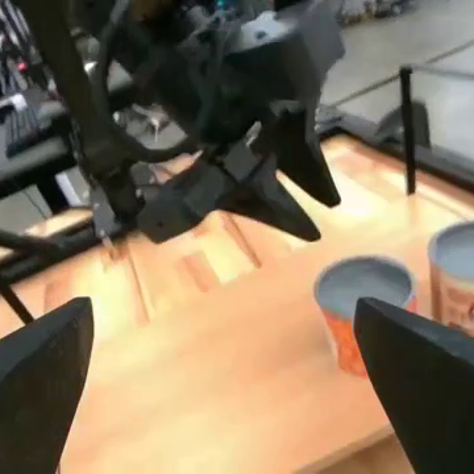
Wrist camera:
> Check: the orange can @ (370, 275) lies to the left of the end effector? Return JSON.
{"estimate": false}
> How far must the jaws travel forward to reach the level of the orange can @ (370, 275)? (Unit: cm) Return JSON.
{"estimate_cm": 17.0}
